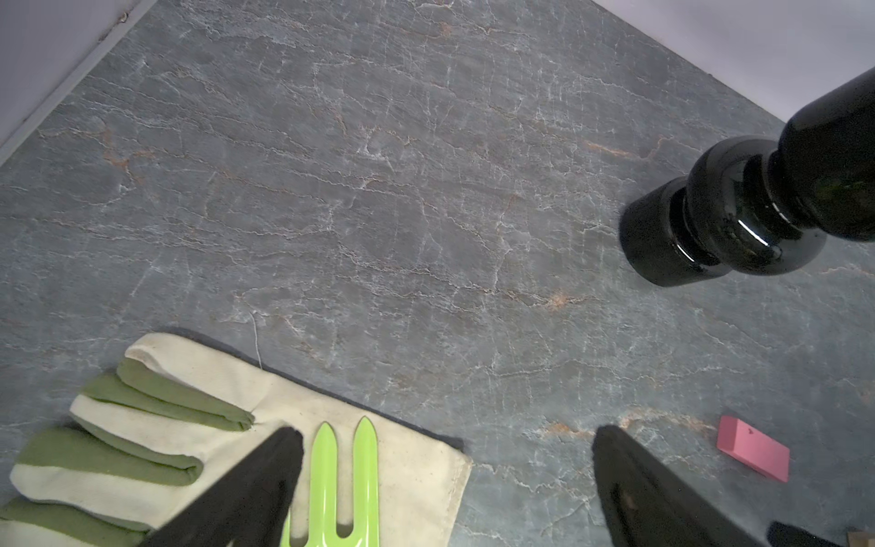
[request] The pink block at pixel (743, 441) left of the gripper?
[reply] no
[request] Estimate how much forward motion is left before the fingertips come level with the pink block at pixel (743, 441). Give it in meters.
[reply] 0.113 m
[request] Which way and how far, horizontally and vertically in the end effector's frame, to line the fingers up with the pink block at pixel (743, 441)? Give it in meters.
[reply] right: 0.264 m, then down: 0.159 m
